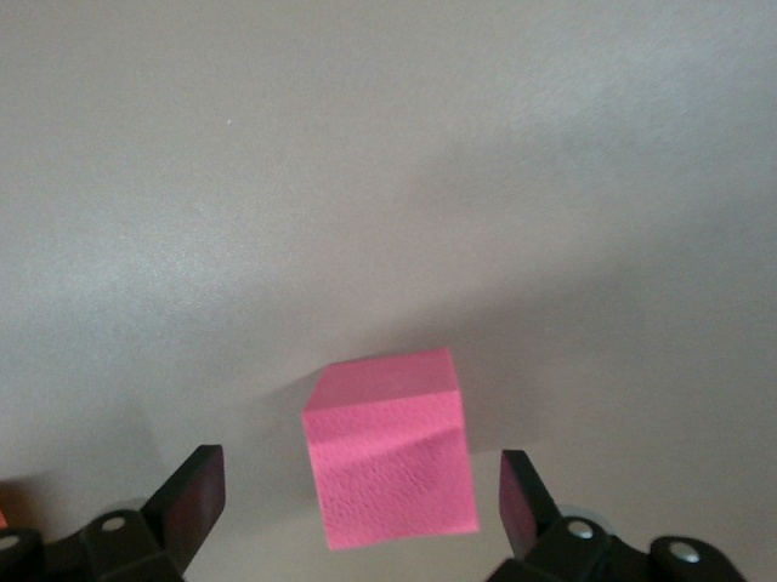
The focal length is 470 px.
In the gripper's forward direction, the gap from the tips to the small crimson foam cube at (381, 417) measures 1cm.
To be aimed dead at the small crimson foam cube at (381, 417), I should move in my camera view up.
